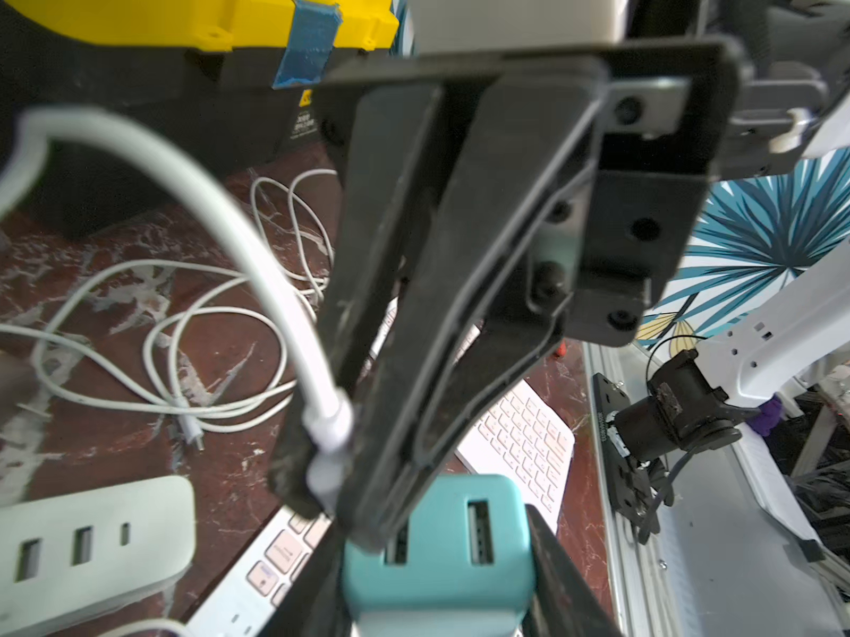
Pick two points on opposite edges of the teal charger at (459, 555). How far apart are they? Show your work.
Real size ≈ 3.9 cm
Endpoints: (344, 555), (533, 555)
Size in the image = 533 − 344 = 189 px
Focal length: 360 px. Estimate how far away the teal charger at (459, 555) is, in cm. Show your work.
Distance from the camera = focal length × real size / size in the image = 360 × 3.9 / 189 = 7.4 cm
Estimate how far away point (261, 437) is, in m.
0.224
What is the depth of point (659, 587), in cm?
36.0
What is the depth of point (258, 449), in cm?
21.9
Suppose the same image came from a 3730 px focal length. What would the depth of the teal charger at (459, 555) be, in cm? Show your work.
Distance from the camera = focal length × real size / size in the image = 3730 × 3.9 / 189 = 77.0 cm
